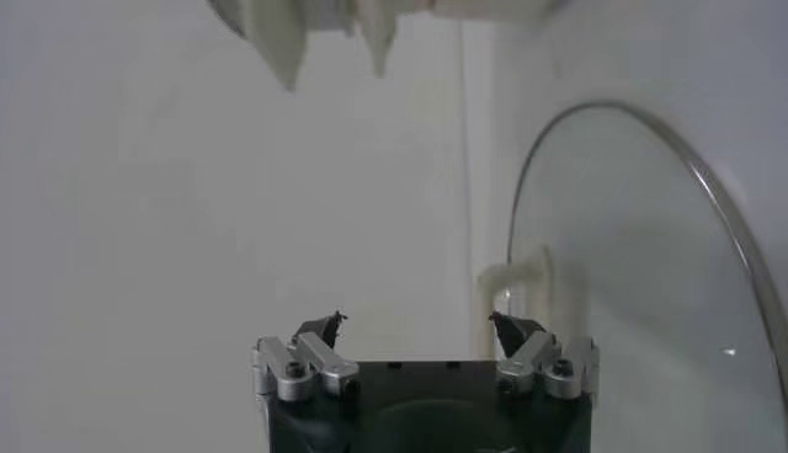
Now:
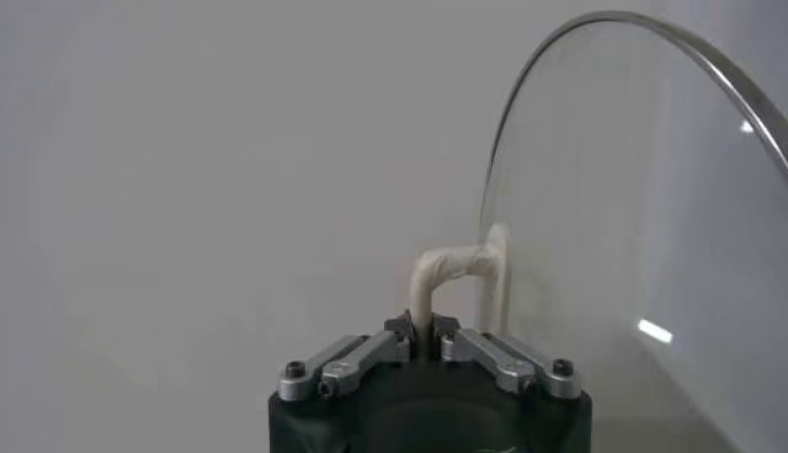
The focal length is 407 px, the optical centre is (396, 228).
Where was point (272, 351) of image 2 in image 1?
[128, 435]
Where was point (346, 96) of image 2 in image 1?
[196, 187]
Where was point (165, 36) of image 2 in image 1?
[16, 136]
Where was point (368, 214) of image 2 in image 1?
[222, 290]
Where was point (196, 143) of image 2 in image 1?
[47, 233]
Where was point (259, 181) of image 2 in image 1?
[113, 266]
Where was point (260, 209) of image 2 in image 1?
[114, 293]
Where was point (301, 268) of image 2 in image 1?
[157, 347]
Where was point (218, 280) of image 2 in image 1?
[68, 366]
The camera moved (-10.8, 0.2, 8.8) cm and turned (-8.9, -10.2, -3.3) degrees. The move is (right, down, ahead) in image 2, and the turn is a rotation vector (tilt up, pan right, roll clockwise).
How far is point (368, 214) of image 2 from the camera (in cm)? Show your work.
Same point in image 1: (222, 290)
Lens distortion: small
Without the rotation = (222, 290) rotated by (8.9, 10.2, 3.3) degrees = (302, 217)
Shift in x = 302 − 368 = -66 px
Pixels from centre = 302 − 396 = -94 px
Depth = (focal length × move right − pixels from centre × move ahead) / shift = (407 × (-10.8) − (-94) × 8.8) / (-66) = (-4395.6 − (-827.2)) / (-66) = -3568.4 / (-66) = 54.1 cm
